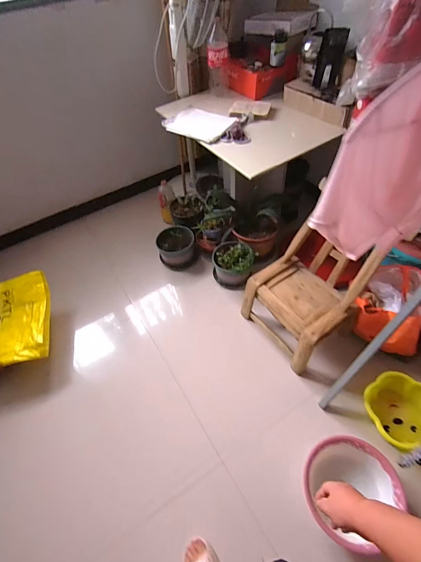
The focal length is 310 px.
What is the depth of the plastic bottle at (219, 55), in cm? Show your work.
Endpoints: (218, 17), (217, 92)
True size ≈ 36.2 cm
Size in the image = sqrt((218 - 217)^2 + (92 - 17)^2) = 75 px
Depth = focal length * true size / size in the image = 310 * 36.2 / 75 = 149.6 cm
